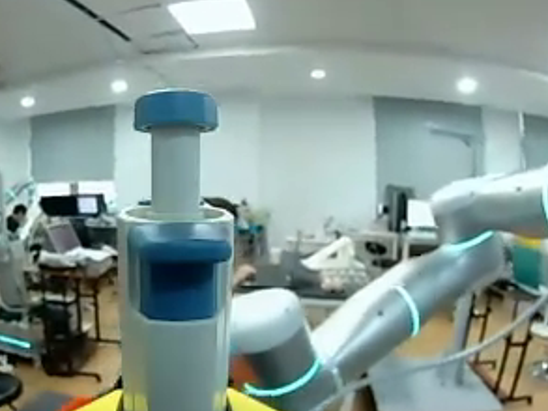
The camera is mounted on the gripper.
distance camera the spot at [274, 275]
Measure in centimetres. Depth: 203 cm.
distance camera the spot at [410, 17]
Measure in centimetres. Depth: 290 cm.
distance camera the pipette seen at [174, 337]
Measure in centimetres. Depth: 8 cm.
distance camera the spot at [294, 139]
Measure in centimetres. Depth: 528 cm.
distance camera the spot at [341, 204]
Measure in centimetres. Depth: 532 cm.
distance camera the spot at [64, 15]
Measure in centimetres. Depth: 252 cm.
